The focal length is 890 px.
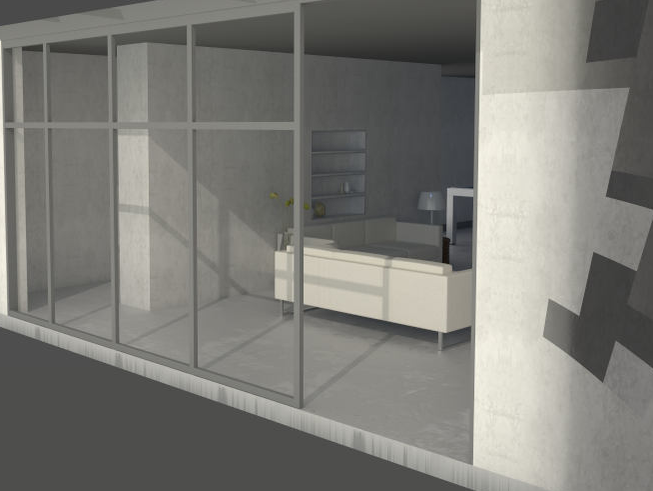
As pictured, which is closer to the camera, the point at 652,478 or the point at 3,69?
the point at 652,478

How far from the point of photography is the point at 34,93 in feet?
29.3

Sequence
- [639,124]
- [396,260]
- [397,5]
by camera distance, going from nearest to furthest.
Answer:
[639,124] → [397,5] → [396,260]

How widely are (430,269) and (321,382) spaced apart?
4.81ft

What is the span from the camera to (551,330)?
4326 millimetres

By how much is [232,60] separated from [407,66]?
289 cm

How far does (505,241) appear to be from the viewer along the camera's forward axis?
4.44m

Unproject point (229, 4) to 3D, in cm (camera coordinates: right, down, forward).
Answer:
(-63, -155, 561)

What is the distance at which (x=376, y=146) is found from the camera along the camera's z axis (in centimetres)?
1055

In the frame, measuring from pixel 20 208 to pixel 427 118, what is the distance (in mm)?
5384

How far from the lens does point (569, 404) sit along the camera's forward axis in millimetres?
4307

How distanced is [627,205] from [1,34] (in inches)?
230

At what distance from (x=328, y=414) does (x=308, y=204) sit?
3.93m

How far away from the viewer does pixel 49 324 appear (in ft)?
24.7

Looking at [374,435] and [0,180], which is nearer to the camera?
[374,435]

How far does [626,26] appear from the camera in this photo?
3.92 metres

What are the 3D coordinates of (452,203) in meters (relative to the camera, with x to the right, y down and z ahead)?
(1.81, -0.61, 12.89)

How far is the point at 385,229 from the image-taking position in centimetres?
1044

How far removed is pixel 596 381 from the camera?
13.8 ft

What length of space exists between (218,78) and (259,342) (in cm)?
287

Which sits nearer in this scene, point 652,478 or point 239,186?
point 652,478

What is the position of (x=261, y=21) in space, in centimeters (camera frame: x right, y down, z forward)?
(-48, -163, 637)

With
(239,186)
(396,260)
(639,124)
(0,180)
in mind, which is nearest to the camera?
(639,124)
